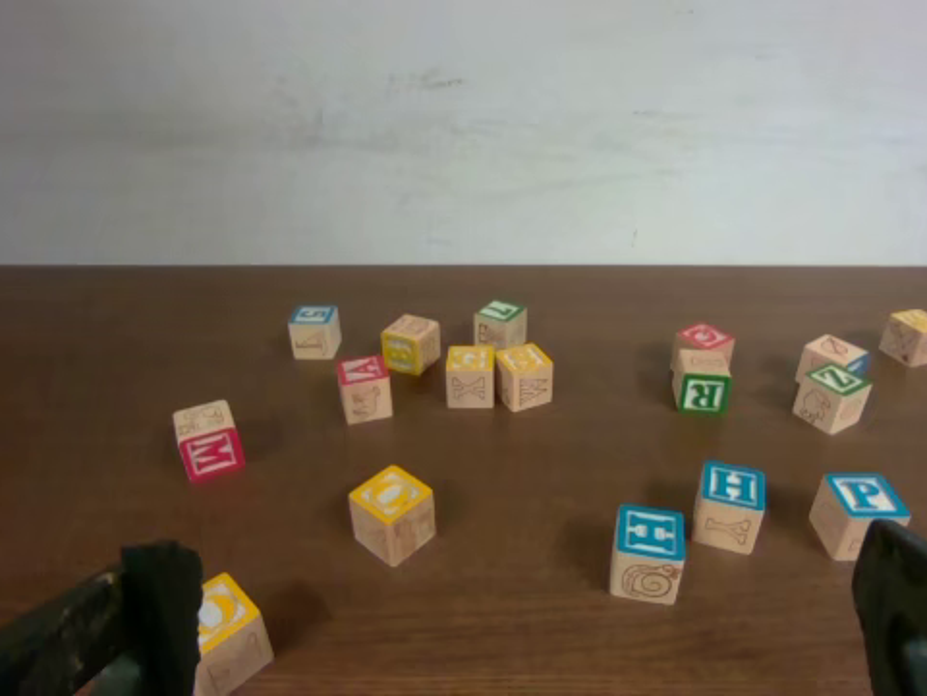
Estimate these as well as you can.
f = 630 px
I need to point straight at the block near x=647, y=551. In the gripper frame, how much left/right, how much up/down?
Go 6.2 centimeters right and 13.0 centimeters down.
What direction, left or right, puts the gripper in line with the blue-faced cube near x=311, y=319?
I'd say left.
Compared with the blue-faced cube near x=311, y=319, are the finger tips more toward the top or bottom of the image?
The finger tips are nearer the bottom of the image than the blue-faced cube near x=311, y=319.
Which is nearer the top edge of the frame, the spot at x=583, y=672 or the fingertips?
The fingertips are closer to the top edge than the spot at x=583, y=672.
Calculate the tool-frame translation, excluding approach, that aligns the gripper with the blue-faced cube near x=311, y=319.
Go 14.5 centimeters left and 11.1 centimeters down.
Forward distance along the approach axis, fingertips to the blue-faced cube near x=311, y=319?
The blue-faced cube near x=311, y=319 is 35.2 centimeters ahead.
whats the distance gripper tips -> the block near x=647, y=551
Around 20.0 centimeters, I'd say.
